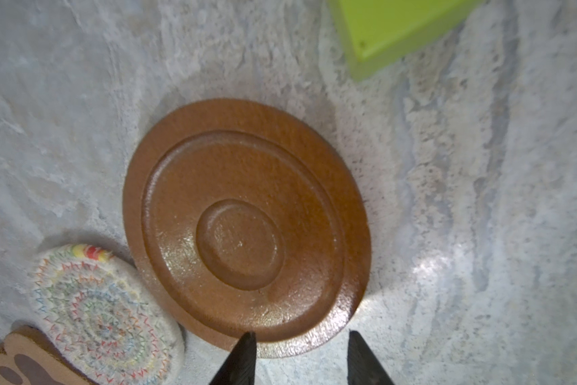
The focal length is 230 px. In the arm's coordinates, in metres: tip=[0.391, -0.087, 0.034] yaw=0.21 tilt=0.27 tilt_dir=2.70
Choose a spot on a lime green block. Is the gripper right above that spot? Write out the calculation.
Lime green block: pixel (398, 28)
Where the gripper would land: (304, 323)
Error right in the image: about 0.024 m
Error up in the image: about 0.096 m
Image right, in the arm's axes = (cos(yaw), sin(yaw)) = (cos(0.21), sin(0.21)) = (0.978, 0.208)
Image up, in the arm's axes = (-sin(yaw), cos(yaw)) = (-0.208, 0.978)
Move = error right * image right + error up * image up = 0.024 * (0.978, 0.208) + 0.096 * (-0.208, 0.978) = (0.004, 0.099) m
Target = tip + move = (0.391, -0.087) + (0.004, 0.099) = (0.395, 0.012) m
Length of the move = sqrt(0.004^2 + 0.099^2) = 0.099 m
Lined up (within 0.02 m)? 0.099 >= 0.02, so no
